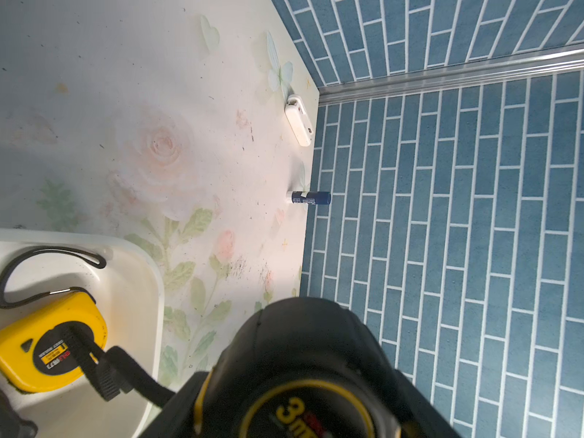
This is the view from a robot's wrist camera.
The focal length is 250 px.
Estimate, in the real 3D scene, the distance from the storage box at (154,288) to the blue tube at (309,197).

About 37.9 centimeters.

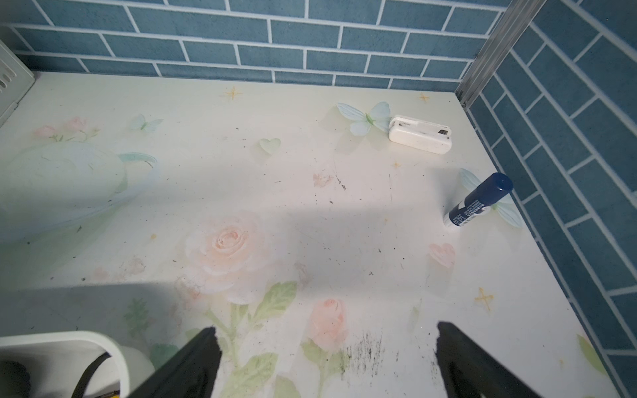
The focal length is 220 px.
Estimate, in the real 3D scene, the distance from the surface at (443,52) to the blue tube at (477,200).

About 34.1 centimeters.

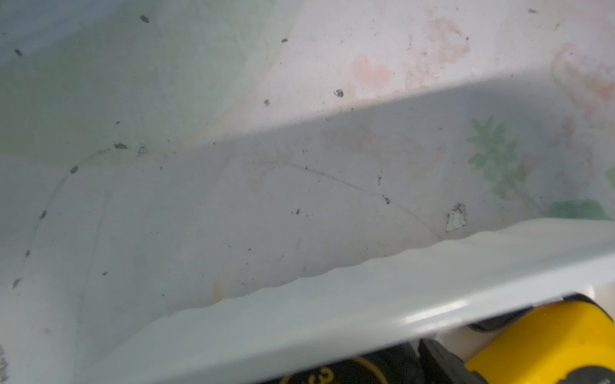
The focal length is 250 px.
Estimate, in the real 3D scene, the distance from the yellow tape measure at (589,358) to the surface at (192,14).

About 19.4 centimeters.

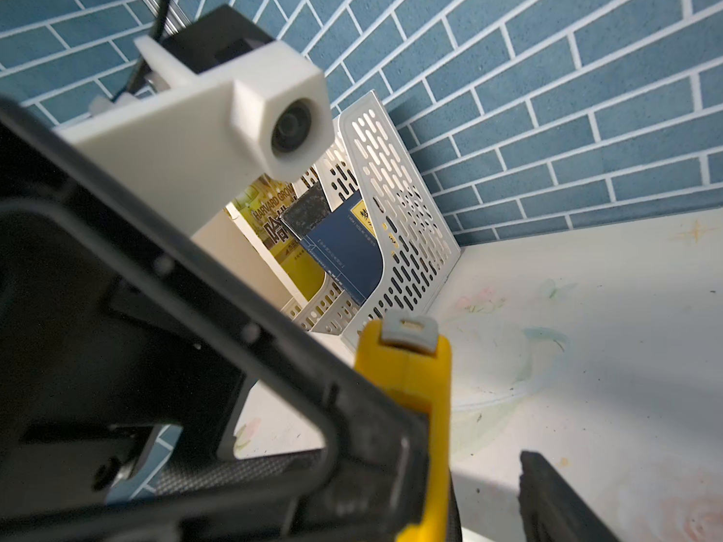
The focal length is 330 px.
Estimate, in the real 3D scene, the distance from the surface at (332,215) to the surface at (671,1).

About 40.6 centimeters.

